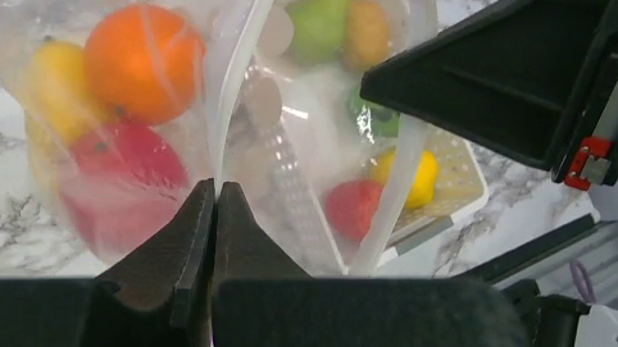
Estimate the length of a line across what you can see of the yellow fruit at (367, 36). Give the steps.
Actual span ~ 1.6 cm
Endpoints: (344, 34), (389, 38)
Apparent span = sqrt((389 - 344)**2 + (38 - 34)**2) = 45 px
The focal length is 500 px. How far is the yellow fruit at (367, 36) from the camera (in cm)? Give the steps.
Depth = focal length * actual span / apparent span = 500 * 1.6 / 45 = 17.8 cm
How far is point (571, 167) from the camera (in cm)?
17.1
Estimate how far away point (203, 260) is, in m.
0.089
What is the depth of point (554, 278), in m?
0.665
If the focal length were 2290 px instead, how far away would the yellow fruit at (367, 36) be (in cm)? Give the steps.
Depth = focal length * actual span / apparent span = 2290 * 1.6 / 45 = 81.4 cm
